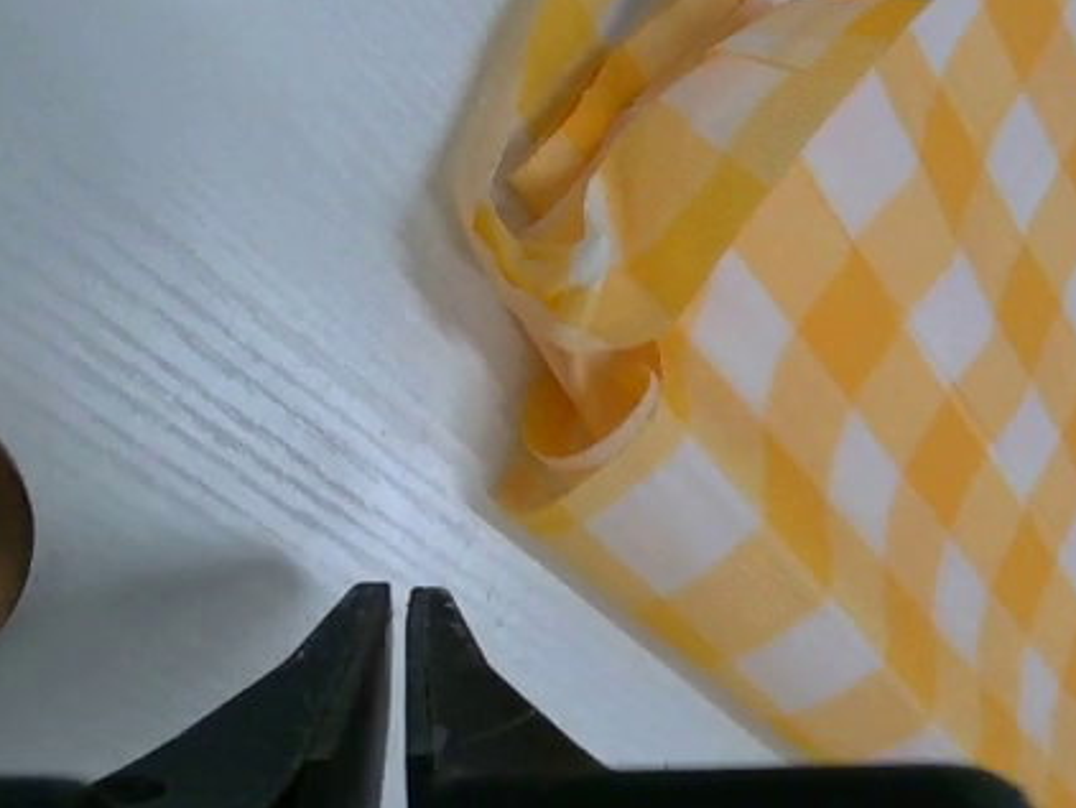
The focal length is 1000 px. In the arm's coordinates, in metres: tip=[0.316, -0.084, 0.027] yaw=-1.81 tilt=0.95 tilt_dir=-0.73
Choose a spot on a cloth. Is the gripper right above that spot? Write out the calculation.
Cloth: at (863, 172)
Where the gripper would land: (343, 584)
Offset right in the picture ≈ 0.118 m
Offset up in the picture ≈ 0.080 m
Picture right, in the arm's axes = (cos(yaw), sin(yaw)) = (cos(-1.81), sin(-1.81)) = (-0.237, -0.972)
Picture up, in the arm's axes = (-sin(yaw), cos(yaw)) = (0.972, -0.237)
Move = offset right * picture right + offset up * picture up = 0.118 * (-0.237, -0.972) + 0.080 * (0.972, -0.237) = (0.050, -0.134) m
Target = tip + move = (0.316, -0.084) + (0.050, -0.134) = (0.366, -0.218) m
Length of the move = sqrt(0.050^2 + (-0.134)^2) = 0.143 m
Lined up (within 0.02 m)? 0.143 >= 0.02, so no
